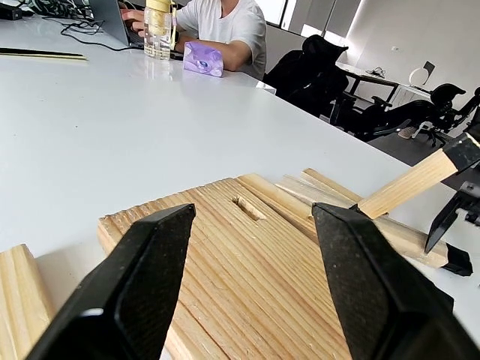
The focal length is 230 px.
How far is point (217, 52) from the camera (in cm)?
70.1
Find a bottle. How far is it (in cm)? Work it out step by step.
Pixel: (157, 19)
Edges: (145, 30), (171, 30)
Span in the image = 171 − 145 = 26 px
Actual span ≈ 7.3 cm
Distance = focal length × actual span ÷ span in the image = 230 × 7.3 ÷ 26 = 64.6 cm
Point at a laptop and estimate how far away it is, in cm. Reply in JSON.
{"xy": [115, 22], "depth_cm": 71.5}
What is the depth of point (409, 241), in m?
0.262
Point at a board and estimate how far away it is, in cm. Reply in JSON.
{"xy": [256, 299], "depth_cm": 15.1}
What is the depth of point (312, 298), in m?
0.163
